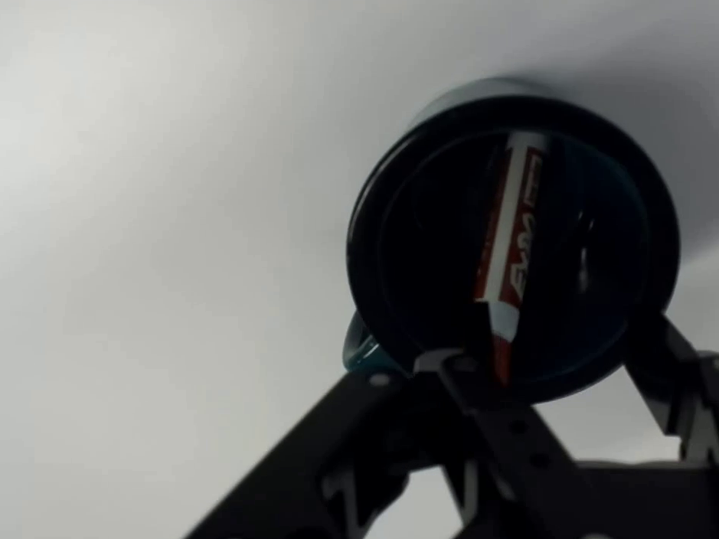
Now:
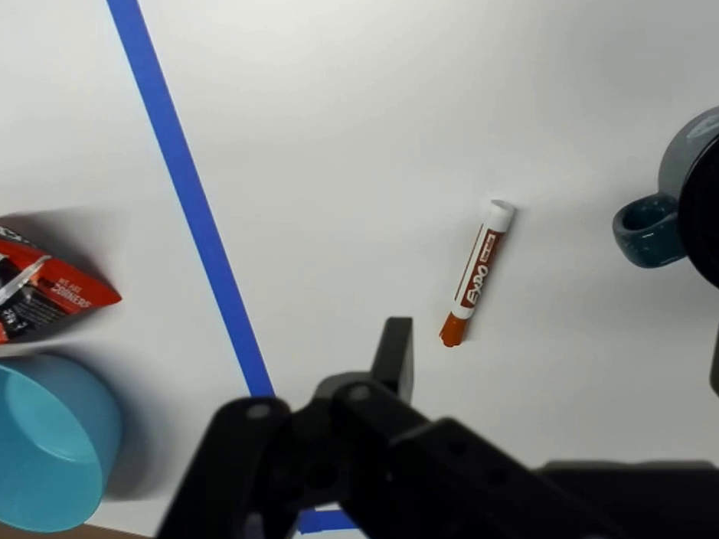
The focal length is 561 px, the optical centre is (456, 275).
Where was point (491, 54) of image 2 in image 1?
[65, 152]
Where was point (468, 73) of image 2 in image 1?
[52, 187]
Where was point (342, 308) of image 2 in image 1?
[87, 514]
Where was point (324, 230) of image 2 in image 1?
[3, 437]
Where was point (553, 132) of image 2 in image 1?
[208, 222]
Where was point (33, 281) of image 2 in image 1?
out of view
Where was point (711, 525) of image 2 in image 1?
on the gripper
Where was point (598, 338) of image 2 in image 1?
hidden
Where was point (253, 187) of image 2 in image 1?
out of view
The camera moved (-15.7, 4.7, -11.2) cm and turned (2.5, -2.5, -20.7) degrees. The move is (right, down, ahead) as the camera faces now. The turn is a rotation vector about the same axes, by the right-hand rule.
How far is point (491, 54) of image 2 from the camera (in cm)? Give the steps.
In image 1: (65, 152)
Lens distortion: small
Corrected for the turn = (65, 152) rotated by (-2.5, 2.5, 20.7) degrees = (166, 59)
Disparity in x = 166 − 491 = -325 px
Pixels from centre = 166 − 456 = -290 px
Depth = (focal length × move right − pixels from centre × move ahead) / disparity = (561 × (-15.7) − (-290) × (-11.2)) / (-325) = (-8807.7 − 3248) / (-325) = -12055.7 / (-325) = 37.1 cm
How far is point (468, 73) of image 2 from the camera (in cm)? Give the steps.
In image 1: (52, 187)
Lens distortion: small
Corrected for the turn = (52, 187) rotated by (-2.5, 2.5, 20.7) degrees = (142, 86)
Disparity in x = 142 − 468 = -326 px
Pixels from centre = 142 − 456 = -314 px
Depth = (focal length × move right − pixels from centre × move ahead) / disparity = (561 × (-15.7) − (-314) × (-11.2)) / (-326) = (-8807.7 − 3516.8) / (-326) = -12324.5 / (-326) = 37.8 cm
